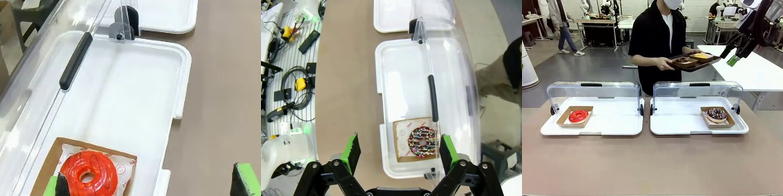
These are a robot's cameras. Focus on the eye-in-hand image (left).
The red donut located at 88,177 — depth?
About 18.1 inches
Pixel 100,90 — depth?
About 22.9 inches
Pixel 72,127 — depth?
About 21.1 inches
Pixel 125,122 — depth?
About 21.1 inches
